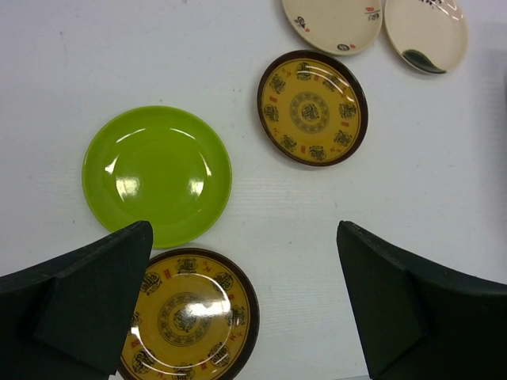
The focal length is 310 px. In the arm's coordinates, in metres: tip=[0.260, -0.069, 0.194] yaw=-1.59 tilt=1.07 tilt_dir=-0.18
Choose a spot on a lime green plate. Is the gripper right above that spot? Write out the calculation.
Lime green plate: at (157, 174)
Spot straight below the gripper: (201, 238)
Gap right in the image ≈ -0.048 m
Gap up in the image ≈ 0.067 m
Image right, in the arm's axes = (cos(yaw), sin(yaw)) = (cos(-1.59), sin(-1.59)) = (-0.019, -1.000)
Image up, in the arm's axes = (-sin(yaw), cos(yaw)) = (1.000, -0.019)
Move = gap right × image right + gap up × image up = -0.048 × (-0.019, -1.000) + 0.067 × (1.000, -0.019) = (0.068, 0.047) m
Target = tip + move = (0.260, -0.069) + (0.068, 0.047) = (0.328, -0.022) m
Distance to move = √(0.068² + 0.047²) = 0.083 m
Lined up (within 0.02 m)? 0.083 ≥ 0.02, so no
